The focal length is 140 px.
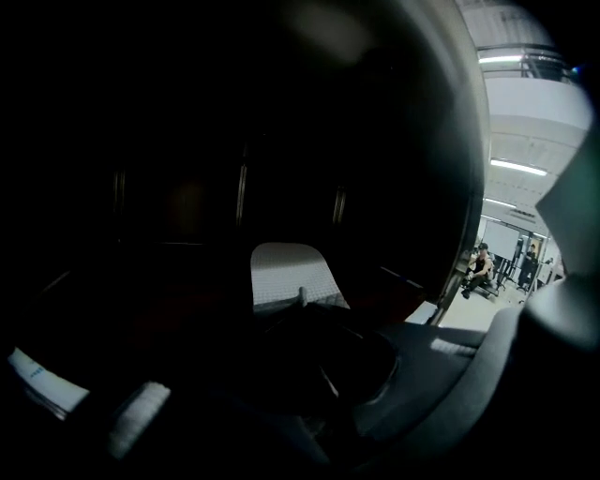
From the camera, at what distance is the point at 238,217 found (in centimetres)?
37.4

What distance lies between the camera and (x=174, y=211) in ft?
0.955

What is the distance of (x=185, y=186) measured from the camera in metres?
0.289

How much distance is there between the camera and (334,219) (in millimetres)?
540

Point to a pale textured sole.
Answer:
(289, 276)

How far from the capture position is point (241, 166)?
33.8cm
